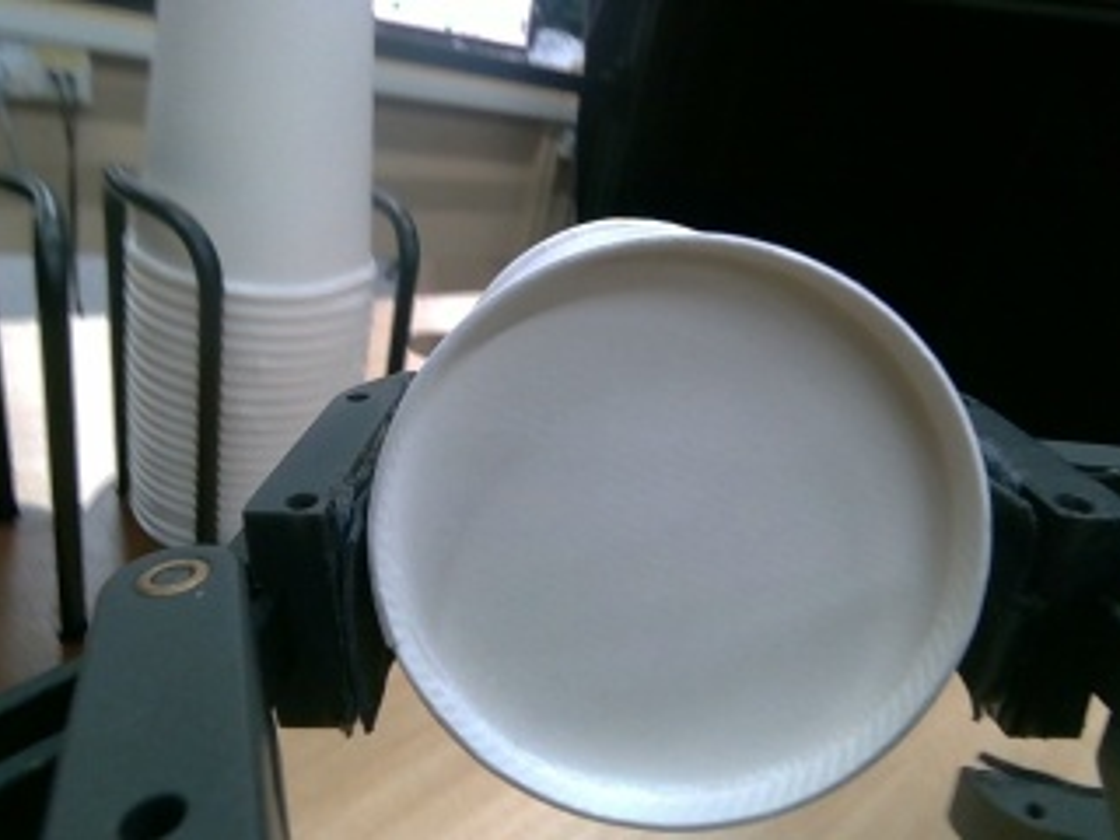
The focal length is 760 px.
Q: Is the width of the white paper cup at (677, 526) above 2.5 cm? True or false?
A: true
Q: Camera distance of the white paper cup at (677, 526) (centimetres)? Reply in plain English.
A: The distance between the lens and the white paper cup at (677, 526) is 7.9 cm.
